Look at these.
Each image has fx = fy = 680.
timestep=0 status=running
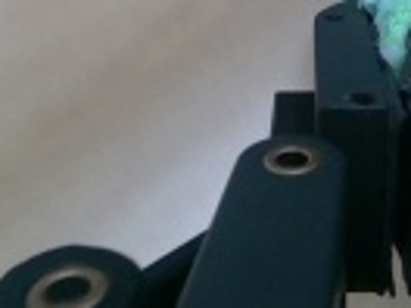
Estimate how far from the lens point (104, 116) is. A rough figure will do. From the viewpoint of this photo, point (104, 116) is 0.26 m away.
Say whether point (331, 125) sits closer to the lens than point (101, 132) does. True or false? true
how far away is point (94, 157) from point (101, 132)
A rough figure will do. From point (101, 132) to point (94, 157) it is 0.01 m.
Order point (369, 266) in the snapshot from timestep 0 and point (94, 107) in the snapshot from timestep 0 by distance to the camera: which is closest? Looking at point (369, 266) in the snapshot from timestep 0 and point (94, 107) in the snapshot from timestep 0, what sits nearer the lens is point (369, 266) in the snapshot from timestep 0.
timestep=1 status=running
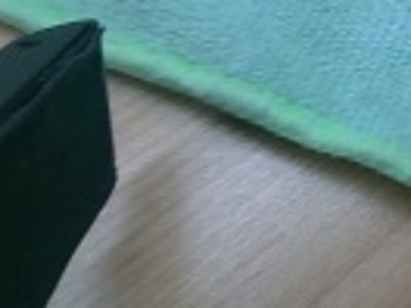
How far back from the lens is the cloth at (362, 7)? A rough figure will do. From the look of it, the cloth at (362, 7) is 0.12 m from the camera.
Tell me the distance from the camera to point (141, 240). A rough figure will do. The depth of point (141, 240) is 0.12 m.
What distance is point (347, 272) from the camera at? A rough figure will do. The distance from the camera to point (347, 272) comes out to 0.12 m.
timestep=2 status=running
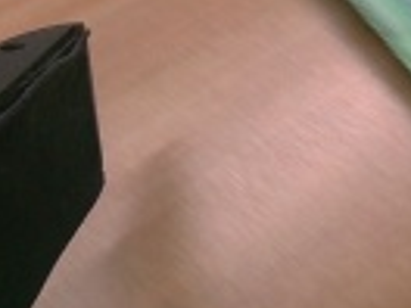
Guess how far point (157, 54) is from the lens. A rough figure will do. The distance between the lens and point (157, 54) is 0.13 m.
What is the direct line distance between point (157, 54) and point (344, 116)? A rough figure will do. Going straight from point (157, 54) to point (344, 116) covers 0.04 m.
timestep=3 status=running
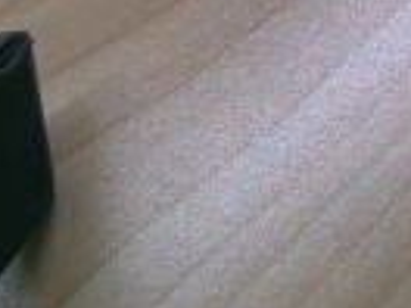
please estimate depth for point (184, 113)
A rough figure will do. In this image, the depth of point (184, 113) is roughly 0.10 m.
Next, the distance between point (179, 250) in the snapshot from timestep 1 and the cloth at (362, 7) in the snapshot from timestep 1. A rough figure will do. As the crow flies, point (179, 250) in the snapshot from timestep 1 to the cloth at (362, 7) in the snapshot from timestep 1 is 0.05 m.
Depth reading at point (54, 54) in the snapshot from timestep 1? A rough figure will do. Point (54, 54) in the snapshot from timestep 1 appears at a camera distance of 0.09 m.
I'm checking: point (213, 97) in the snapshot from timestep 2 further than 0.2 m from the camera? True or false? false
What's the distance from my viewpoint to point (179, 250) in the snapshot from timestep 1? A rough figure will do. From where the picture was taken, point (179, 250) in the snapshot from timestep 1 is about 0.12 m away.
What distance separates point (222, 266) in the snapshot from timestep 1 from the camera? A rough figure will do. From the lens, point (222, 266) in the snapshot from timestep 1 is about 0.12 m away.
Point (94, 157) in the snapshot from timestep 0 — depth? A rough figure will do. Point (94, 157) in the snapshot from timestep 0 appears at a camera distance of 0.25 m.
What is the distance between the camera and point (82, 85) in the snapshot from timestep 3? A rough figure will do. Seen from the camera, point (82, 85) in the snapshot from timestep 3 lies at a depth of 0.11 m.
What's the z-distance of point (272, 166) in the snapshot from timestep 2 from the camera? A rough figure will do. The distance from the camera to point (272, 166) in the snapshot from timestep 2 comes out to 0.12 m.
